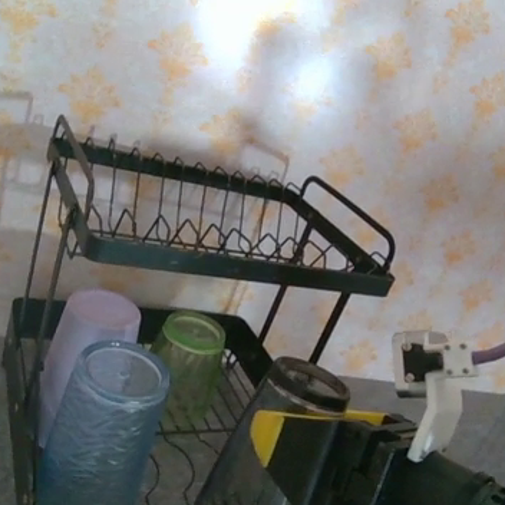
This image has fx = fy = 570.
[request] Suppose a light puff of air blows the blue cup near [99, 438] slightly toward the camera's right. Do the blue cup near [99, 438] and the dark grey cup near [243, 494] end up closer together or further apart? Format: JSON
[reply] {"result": "closer together"}
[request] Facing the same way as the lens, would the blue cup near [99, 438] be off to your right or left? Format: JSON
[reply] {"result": "left"}
